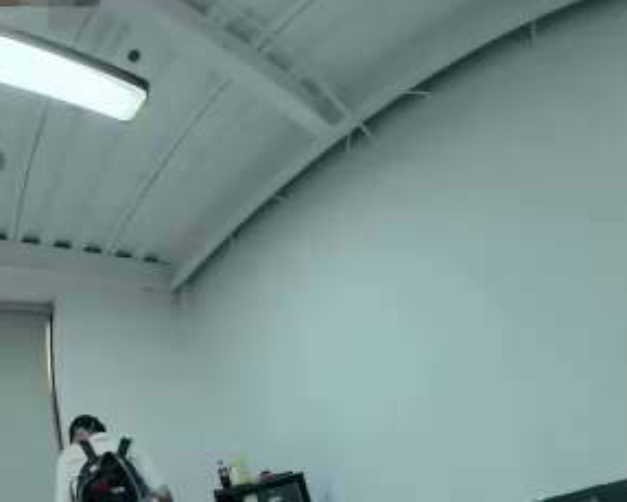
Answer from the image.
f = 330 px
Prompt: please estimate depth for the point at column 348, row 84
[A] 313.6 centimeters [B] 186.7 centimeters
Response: [B]

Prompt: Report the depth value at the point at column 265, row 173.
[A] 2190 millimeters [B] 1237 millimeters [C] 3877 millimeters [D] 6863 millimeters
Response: [A]

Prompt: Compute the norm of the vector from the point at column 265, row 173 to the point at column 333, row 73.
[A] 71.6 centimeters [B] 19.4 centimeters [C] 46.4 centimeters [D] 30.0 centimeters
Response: [A]

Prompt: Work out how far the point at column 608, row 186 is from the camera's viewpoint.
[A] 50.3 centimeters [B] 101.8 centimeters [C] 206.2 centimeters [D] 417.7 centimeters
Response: [B]

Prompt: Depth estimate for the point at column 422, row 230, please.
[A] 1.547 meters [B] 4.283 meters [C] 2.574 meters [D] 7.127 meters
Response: [A]

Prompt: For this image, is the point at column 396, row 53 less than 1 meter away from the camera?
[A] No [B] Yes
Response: [A]

